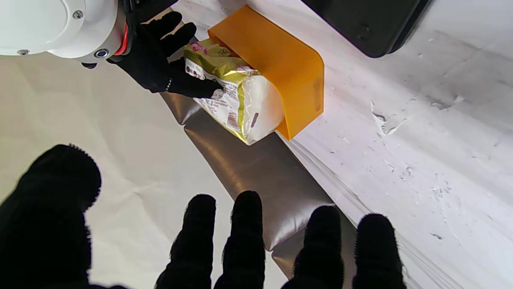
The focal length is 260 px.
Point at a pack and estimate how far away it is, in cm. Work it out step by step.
Pixel: (233, 94)
Edges: (184, 49), (275, 129)
Span in pixels = sqrt((275 - 184)^2 + (129 - 49)^2) = 121 px
Real span ≈ 15.1 cm
Distance from the camera = focal length * real span / span in pixels = 260 * 15.1 / 121 = 32.4 cm
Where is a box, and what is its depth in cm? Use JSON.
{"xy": [280, 61], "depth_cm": 28.1}
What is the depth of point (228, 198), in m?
0.628
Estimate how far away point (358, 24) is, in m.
0.172
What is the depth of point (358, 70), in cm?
23.5
